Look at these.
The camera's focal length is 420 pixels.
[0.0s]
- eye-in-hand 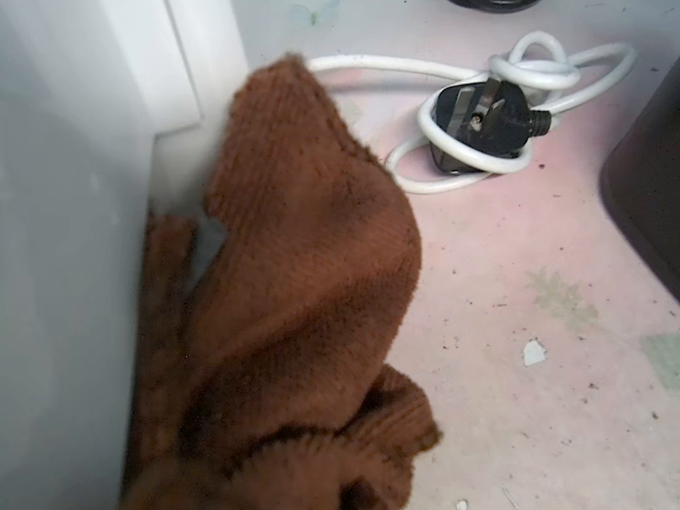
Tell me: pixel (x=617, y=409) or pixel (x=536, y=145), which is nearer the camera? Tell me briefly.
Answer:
pixel (x=617, y=409)
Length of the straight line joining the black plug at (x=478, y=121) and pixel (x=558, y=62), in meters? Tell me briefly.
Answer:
0.070 m
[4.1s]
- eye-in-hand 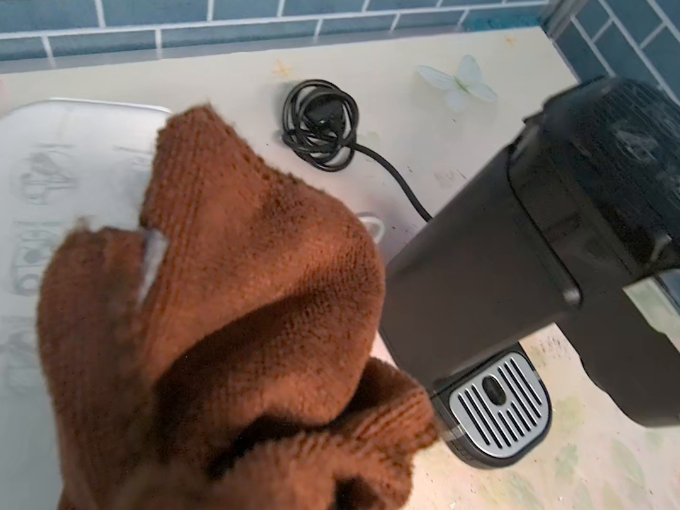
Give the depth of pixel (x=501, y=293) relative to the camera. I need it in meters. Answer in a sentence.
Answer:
I'd estimate 0.300 m.
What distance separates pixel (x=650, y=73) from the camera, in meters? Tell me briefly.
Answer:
Around 0.695 m.
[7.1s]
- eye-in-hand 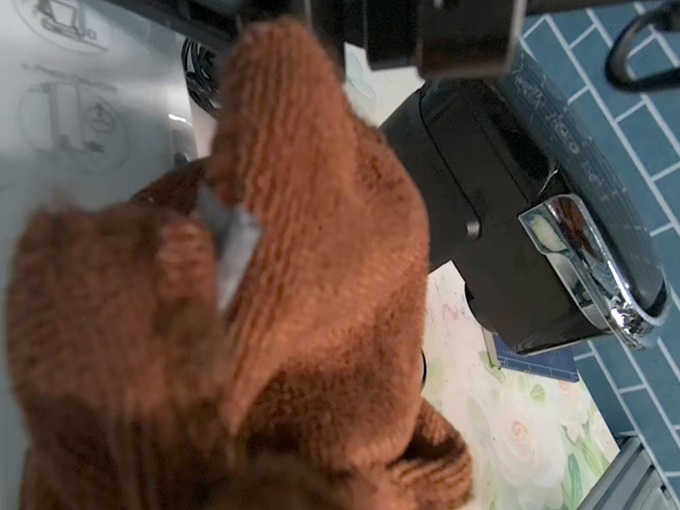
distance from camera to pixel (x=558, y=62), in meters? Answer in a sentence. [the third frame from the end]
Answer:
The depth is 0.260 m.
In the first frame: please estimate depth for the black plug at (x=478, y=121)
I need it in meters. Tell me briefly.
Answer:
0.225 m from the camera.
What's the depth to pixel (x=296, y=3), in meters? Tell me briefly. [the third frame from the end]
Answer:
Depth: 0.347 m.
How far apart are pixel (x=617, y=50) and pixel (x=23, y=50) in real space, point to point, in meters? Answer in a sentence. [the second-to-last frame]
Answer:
That's roughly 0.794 m.
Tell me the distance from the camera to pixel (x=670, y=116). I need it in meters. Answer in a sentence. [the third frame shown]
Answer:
I'd say 0.645 m.
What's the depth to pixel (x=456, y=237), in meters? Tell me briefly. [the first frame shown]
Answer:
0.233 m, roughly.
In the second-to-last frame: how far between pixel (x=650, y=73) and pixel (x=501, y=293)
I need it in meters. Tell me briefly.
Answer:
approx 0.571 m
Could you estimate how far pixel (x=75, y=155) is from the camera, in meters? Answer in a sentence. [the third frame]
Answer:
Pixel (x=75, y=155) sits about 0.095 m away.
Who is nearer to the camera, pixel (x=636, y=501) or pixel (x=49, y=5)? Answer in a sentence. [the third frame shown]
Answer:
Pixel (x=49, y=5) is closer.
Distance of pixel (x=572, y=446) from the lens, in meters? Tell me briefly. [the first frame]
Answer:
Estimated at 0.182 m.
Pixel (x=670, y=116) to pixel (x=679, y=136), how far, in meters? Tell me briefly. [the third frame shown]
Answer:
About 0.027 m apart.
